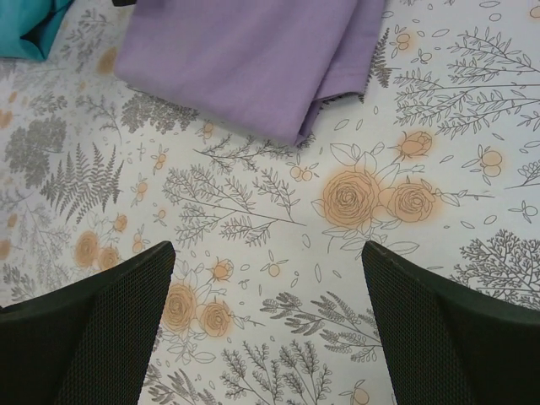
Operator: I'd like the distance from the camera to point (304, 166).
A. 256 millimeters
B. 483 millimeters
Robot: A
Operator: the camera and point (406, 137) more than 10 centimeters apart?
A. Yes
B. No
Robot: A
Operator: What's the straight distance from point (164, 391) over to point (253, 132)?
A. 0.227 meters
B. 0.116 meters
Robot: A
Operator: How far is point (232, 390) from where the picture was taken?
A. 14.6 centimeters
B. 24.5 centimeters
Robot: B
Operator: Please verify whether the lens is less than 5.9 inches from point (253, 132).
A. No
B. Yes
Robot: A
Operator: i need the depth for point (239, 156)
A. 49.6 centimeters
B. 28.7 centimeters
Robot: B
